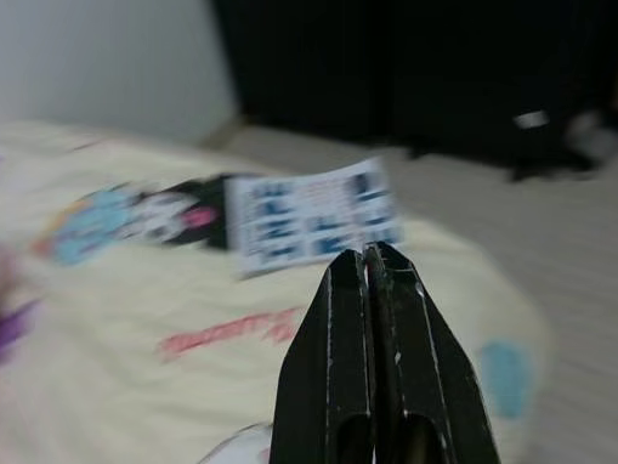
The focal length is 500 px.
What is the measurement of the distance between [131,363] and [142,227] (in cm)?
19.5

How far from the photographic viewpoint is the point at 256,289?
0.539 m

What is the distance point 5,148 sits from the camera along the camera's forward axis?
0.819m

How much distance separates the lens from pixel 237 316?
0.519 meters

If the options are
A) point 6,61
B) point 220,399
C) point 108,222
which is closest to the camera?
point 220,399

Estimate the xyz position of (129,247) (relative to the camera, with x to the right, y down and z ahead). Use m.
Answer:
(-0.218, 0.018, 0.608)

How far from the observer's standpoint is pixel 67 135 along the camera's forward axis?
839 mm

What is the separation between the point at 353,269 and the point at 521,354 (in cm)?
48.6

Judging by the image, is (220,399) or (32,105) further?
(32,105)

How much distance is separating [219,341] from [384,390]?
0.446 meters

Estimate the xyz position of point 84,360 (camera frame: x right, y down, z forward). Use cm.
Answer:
(-22.3, 12.7, 50.3)

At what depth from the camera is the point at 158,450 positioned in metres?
0.428

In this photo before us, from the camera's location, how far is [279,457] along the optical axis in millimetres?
65

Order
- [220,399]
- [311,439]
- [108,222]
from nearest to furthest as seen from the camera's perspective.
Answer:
[311,439] → [220,399] → [108,222]

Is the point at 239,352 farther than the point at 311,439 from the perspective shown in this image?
Yes

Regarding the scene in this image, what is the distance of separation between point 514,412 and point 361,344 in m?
0.487

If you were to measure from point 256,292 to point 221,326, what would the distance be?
5.2 centimetres

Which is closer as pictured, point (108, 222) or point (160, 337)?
point (160, 337)

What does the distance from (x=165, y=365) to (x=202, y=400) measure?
0.059m

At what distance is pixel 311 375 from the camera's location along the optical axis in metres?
0.074

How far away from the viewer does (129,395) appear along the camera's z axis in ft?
1.544

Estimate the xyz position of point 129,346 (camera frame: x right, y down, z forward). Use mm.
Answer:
(-181, 115, 509)

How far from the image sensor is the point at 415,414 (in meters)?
0.066
